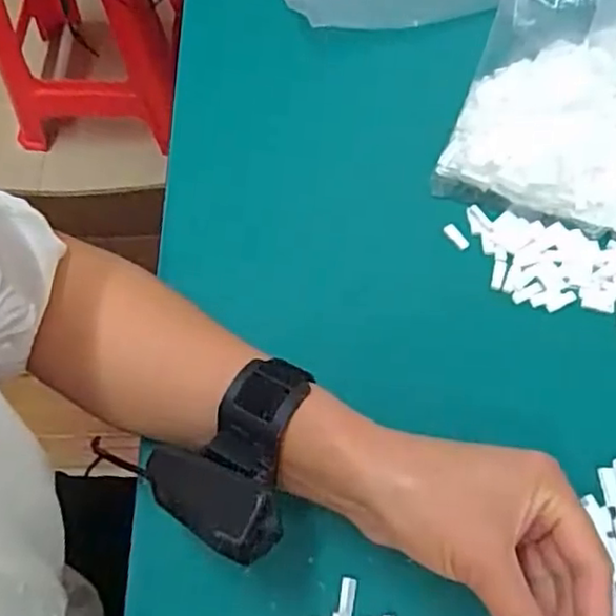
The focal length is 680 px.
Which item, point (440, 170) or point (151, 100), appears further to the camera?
point (151, 100)

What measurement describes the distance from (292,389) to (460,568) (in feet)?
0.347

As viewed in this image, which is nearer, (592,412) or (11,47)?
(592,412)

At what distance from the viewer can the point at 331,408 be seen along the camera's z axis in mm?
328

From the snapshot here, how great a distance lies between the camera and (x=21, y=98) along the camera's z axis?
1.280 meters

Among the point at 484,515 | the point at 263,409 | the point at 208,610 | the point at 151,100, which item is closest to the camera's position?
the point at 484,515

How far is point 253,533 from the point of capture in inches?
12.01

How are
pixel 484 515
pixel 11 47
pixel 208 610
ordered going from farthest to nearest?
pixel 11 47
pixel 208 610
pixel 484 515

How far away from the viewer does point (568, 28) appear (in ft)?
1.523

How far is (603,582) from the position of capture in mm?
294

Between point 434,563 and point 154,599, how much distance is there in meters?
0.154

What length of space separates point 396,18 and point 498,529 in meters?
0.401

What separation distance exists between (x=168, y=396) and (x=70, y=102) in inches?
43.22

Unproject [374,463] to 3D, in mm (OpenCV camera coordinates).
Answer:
(30, 69, 309)

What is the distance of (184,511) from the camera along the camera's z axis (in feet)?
1.048

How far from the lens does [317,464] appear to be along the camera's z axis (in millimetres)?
319

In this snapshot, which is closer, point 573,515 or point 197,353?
point 573,515

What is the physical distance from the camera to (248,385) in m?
0.332

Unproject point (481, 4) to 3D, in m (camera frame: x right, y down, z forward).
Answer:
(0.139, -0.242, 0.528)

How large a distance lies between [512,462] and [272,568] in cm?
14.0

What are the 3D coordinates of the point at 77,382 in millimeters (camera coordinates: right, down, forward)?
(-118, 38, 356)

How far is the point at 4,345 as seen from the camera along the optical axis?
1.088 ft

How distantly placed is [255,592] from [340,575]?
0.044m
